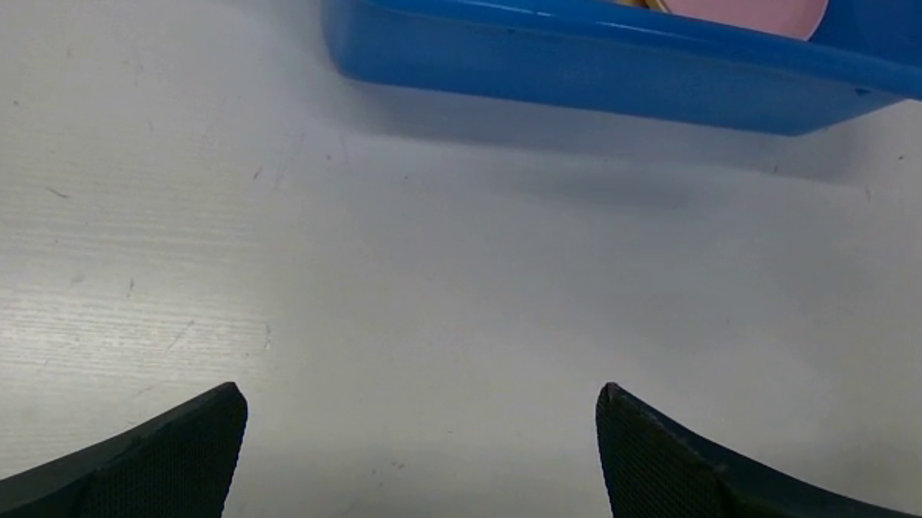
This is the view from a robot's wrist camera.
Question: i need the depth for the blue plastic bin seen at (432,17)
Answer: 301 millimetres

